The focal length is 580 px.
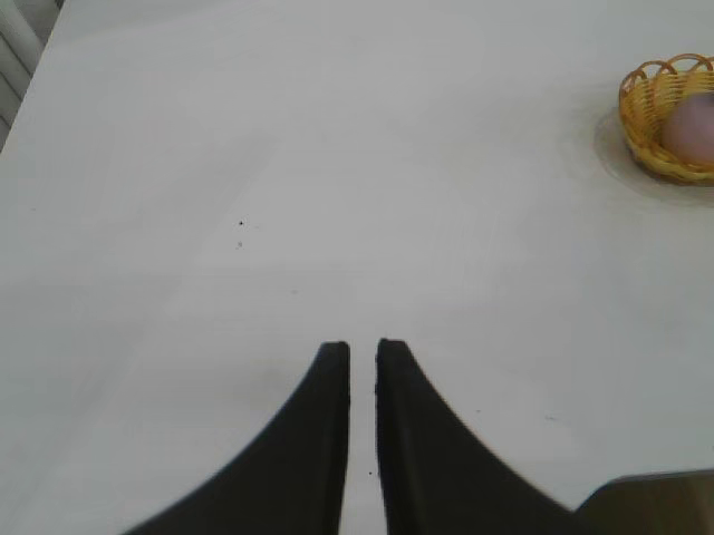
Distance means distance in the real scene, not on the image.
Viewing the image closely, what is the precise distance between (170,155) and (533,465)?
32.7 centimetres

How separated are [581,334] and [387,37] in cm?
32.0

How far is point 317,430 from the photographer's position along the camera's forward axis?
0.279 ft

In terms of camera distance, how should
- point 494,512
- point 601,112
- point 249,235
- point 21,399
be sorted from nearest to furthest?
point 494,512
point 21,399
point 249,235
point 601,112

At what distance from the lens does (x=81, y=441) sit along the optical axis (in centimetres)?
31.4

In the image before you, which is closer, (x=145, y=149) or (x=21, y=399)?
(x=21, y=399)

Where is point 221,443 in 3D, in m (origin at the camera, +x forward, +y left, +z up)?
(0.314, 0.077, -0.103)

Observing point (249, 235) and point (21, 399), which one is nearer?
point (21, 399)

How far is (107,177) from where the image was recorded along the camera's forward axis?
42.2 centimetres

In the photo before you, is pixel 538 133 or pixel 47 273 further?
pixel 538 133

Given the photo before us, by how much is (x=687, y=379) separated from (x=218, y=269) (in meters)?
0.293

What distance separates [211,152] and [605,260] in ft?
0.962

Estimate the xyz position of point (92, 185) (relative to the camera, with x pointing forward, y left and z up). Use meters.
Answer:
(0.418, 0.196, 0.048)

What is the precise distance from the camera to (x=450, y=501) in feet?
0.221

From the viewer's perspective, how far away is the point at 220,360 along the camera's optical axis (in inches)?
13.45

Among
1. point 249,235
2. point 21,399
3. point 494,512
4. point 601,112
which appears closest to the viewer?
point 494,512

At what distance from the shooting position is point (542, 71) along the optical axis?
49.9 centimetres

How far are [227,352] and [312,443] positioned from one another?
0.903 ft

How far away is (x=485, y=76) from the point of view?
1.626 feet

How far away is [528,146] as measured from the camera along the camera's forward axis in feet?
1.469

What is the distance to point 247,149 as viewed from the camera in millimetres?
441

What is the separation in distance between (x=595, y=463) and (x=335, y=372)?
0.849ft

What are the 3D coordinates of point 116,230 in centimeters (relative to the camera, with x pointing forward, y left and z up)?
(39.5, 16.9, 1.5)
